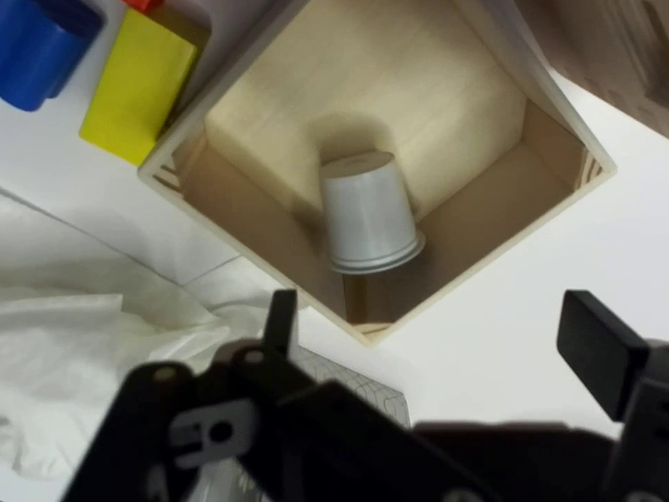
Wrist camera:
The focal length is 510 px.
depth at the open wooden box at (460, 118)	244 millimeters
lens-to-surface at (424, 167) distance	257 millimeters
